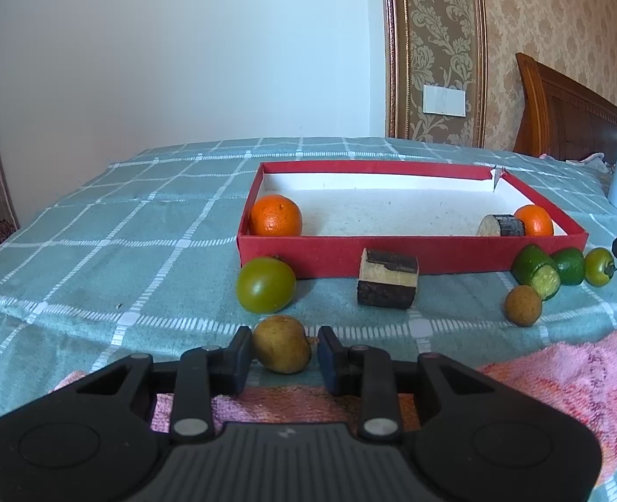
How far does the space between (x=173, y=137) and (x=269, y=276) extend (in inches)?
31.21

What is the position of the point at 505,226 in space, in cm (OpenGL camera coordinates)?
(16.0, 2.0, -22.8)

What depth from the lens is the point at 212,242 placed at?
27.2cm

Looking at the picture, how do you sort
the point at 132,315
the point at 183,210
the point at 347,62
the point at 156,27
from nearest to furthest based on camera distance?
the point at 132,315 → the point at 183,210 → the point at 156,27 → the point at 347,62

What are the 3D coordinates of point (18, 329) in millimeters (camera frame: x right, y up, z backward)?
(-206, -56, -158)

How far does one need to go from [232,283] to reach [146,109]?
775 millimetres

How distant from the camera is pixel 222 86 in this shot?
0.783 m

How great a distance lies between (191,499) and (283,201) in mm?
211

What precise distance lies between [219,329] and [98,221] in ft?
0.811

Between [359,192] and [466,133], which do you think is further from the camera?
[466,133]

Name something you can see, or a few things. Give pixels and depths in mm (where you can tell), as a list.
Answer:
- wood block (387,278): 181 mm
- small brown fruit (522,305): 166 mm
- yellow-brown fruit (281,344): 142 mm
- green tomato (266,284): 178 mm
- red box (329,258): 212 mm
- pink towel (556,380)

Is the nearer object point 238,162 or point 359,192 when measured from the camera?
point 359,192

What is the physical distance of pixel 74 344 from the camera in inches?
6.16

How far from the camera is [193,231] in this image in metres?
0.290

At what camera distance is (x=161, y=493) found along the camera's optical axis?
3.8 cm

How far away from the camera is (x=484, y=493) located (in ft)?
0.123

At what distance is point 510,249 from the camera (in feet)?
0.700

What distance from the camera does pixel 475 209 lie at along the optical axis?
1.097 feet
